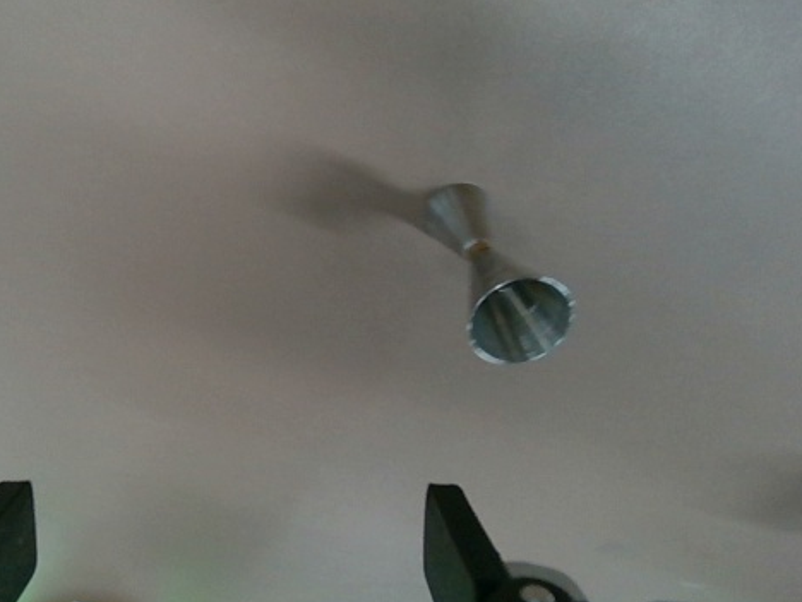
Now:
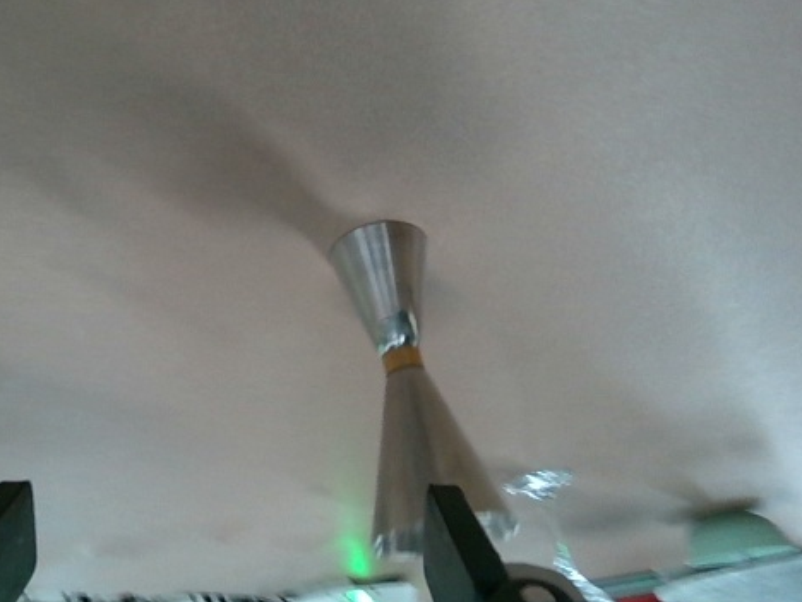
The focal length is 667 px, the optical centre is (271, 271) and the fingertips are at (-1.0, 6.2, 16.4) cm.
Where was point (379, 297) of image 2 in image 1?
[457, 228]
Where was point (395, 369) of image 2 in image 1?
[473, 256]
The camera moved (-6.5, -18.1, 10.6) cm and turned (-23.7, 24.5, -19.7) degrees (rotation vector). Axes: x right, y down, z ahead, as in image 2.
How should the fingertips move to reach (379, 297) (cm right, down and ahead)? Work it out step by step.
Same point in image 1: (457, 228)
Lens distortion: small
Without the rotation = (457, 228) rotated by (23.7, -24.5, 19.7) degrees = (227, -44)
Parallax in y = -44 - 297 = -341 px
Pixels from centre = -44 - 271 = -315 px
Depth = (focal length · move down - pixels from centre · move ahead) / parallax = (667 · (-18.1) - (-315) · 10.6) / (-341) = (-12072.7 - (-3339)) / (-341) = -8733.7 / (-341) = 25.6 cm
Right of the camera = (x - centre x) · depth / focal length = (379 - 271) · 25.6 / 667 = 4.1 cm
Down from the camera = (y - centre y) · depth / focal length = (297 - 271) · 25.6 / 667 = 1.0 cm
Offset = (right, down, depth) - fingertips = (4.1, 1.0, 25.6) - (-1.0, 6.2, 16.4) = (5.1, -5.2, 9.2) cm
Would closing now pinch that exact spot? no
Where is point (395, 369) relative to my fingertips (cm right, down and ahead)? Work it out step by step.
Same point in image 1: (473, 256)
Lens distortion: small
Without the rotation = (473, 256) rotated by (23.7, -24.5, 19.7) degrees = (231, -7)
Parallax in y = -7 - 369 = -376 px
Pixels from centre = -7 - 271 = -278 px
Depth = (focal length · move down - pixels from centre · move ahead) / parallax = (667 · (-18.1) - (-278) · 10.6) / (-376) = (-12072.7 - (-2946.8)) / (-376) = -9125.9 / (-376) = 24.3 cm
Right of the camera = (x - centre x) · depth / focal length = (395 - 271) · 24.3 / 667 = 4.5 cm
Down from the camera = (y - centre y) · depth / focal length = (369 - 271) · 24.3 / 667 = 3.6 cm
Offset = (right, down, depth) - fingertips = (4.5, 3.6, 24.3) - (-1.0, 6.2, 16.4) = (5.5, -2.6, 7.9) cm
Would closing now pinch that exact spot? no
